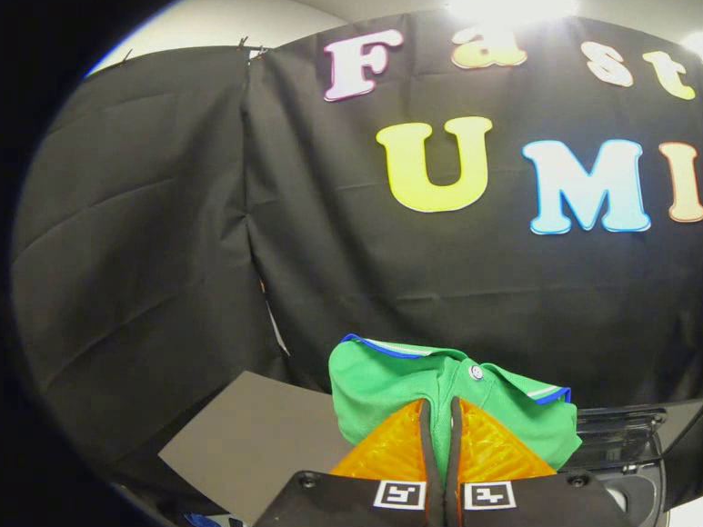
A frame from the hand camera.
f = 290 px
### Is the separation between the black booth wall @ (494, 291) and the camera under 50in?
yes

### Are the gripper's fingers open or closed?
Nearly closed, with a narrow gap

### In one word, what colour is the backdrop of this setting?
Black

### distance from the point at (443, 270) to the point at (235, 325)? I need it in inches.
about 27.6in

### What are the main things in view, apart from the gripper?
Green garment, colourful letters, black curtains, grey panel, black plastic object

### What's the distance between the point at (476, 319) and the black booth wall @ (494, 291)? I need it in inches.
about 4.5in

